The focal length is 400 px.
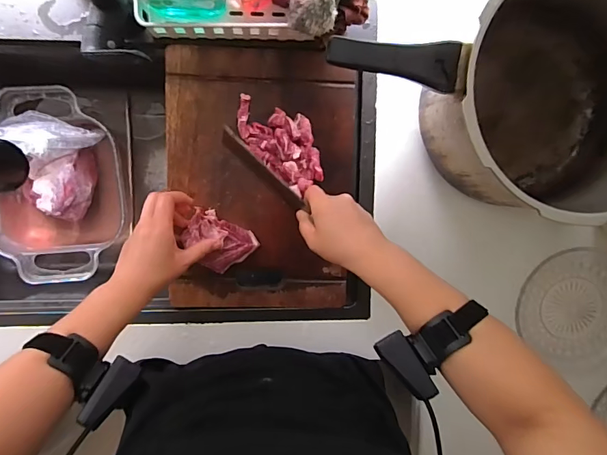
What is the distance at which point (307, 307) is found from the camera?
60.0 centimetres

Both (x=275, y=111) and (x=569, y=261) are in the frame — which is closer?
(x=275, y=111)

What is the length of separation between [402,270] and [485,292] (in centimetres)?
27.0

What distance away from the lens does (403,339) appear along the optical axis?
1.367 ft

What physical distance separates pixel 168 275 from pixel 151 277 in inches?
0.86

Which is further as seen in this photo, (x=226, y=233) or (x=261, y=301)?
(x=261, y=301)

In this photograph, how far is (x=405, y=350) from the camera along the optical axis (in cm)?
41.3

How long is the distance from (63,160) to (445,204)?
0.63 meters

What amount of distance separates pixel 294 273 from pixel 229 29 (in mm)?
344

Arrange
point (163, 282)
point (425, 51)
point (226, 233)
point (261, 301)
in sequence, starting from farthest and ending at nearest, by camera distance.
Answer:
point (261, 301)
point (226, 233)
point (163, 282)
point (425, 51)

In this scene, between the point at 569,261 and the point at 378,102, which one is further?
the point at 569,261

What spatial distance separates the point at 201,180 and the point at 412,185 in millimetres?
306

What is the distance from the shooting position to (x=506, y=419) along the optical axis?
37.1 cm

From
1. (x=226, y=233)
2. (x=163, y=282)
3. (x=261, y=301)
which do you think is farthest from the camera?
(x=261, y=301)

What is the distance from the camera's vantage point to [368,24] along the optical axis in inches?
22.35

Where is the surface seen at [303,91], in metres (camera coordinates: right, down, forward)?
(-0.001, -0.191, 0.565)

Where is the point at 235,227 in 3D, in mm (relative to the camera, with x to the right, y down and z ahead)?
(-98, 1, 571)

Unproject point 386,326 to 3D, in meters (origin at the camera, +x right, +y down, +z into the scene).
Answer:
(0.123, 0.147, 0.606)

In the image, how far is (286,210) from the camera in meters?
0.58

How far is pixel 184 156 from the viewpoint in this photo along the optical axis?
55.2cm

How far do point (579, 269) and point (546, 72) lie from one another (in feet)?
1.01

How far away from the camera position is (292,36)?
21.58 inches

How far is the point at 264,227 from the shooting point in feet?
1.91
